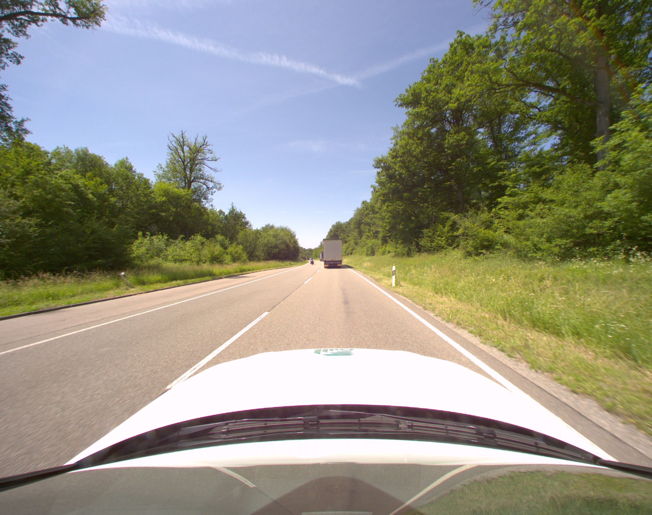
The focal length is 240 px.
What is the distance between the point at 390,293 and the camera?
10004 millimetres

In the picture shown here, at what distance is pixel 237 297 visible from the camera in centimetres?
981

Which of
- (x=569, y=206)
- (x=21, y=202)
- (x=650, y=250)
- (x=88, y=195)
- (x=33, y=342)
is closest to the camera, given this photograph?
(x=33, y=342)

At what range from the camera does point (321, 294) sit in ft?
33.0

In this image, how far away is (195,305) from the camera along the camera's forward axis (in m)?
8.25

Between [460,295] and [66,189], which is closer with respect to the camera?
[460,295]

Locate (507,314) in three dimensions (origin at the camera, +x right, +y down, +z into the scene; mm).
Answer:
(4465, 1450, 6144)

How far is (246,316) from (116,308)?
201 inches

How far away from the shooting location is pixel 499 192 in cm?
2561

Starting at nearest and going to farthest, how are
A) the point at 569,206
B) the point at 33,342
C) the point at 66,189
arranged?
the point at 33,342 → the point at 569,206 → the point at 66,189

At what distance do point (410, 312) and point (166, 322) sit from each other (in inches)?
247

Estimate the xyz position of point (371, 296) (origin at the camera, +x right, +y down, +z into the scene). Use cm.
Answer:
(161, 155, 958)

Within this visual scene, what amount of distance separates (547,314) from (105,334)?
9.47 metres

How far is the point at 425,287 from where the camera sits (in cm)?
1169

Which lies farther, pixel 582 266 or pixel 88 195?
pixel 88 195

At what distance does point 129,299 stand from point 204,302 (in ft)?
12.4

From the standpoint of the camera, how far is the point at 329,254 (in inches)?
1259

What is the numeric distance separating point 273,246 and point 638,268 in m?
51.8

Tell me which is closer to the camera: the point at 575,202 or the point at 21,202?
the point at 575,202

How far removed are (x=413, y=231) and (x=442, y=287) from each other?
25.2m

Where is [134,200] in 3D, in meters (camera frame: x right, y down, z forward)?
(-29.33, -8.15, 36.54)

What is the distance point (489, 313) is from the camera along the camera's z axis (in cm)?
677

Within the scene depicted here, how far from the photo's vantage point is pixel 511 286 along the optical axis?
7.25 m
